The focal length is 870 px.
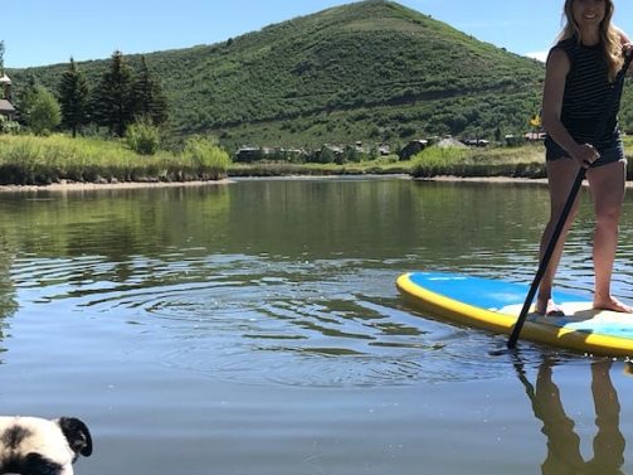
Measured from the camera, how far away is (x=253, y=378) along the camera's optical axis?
6.31 metres

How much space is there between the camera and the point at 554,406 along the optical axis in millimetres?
5441

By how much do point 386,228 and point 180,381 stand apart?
587 inches

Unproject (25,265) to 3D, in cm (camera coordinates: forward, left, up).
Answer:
(1339, 431, -43)

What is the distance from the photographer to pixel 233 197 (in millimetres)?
39854

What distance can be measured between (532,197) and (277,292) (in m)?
27.0

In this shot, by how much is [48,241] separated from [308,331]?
35.5ft

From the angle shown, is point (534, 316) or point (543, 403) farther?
point (534, 316)

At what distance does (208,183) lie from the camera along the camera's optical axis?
6018 cm

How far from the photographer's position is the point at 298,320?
858cm

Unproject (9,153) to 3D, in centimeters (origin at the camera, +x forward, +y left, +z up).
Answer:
(4843, 1633, 445)

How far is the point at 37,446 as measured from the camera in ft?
6.96

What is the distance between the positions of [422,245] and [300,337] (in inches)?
365

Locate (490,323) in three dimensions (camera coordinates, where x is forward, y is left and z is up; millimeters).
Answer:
(7753, -1567, -772)

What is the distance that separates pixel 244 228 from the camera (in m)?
21.0

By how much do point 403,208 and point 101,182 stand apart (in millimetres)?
26015

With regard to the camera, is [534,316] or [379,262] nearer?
[534,316]

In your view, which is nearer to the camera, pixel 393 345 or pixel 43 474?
pixel 43 474

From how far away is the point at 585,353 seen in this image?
265 inches

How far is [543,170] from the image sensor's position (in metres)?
50.2

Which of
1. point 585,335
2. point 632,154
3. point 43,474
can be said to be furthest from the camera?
point 632,154

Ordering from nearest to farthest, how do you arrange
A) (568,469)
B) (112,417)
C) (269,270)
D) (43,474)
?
(43,474) < (568,469) < (112,417) < (269,270)

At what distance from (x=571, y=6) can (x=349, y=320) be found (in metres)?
3.54
